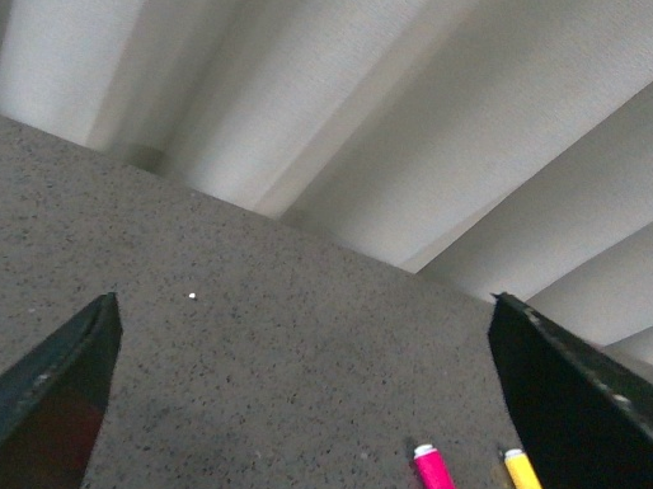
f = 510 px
How far must the end effector move forward until its tips are level with the pink pen (centimetres)? No need to be exact. Don't use digits.
=> twelve centimetres
Which direction, left or right, aligns the end effector with the pink pen?
=> right
Give the up/down error between the gripper's forward axis and the pink pen, measured in the wrist camera view. [centimetres] No need to be exact. Don't use digits.
=> down by twenty-three centimetres
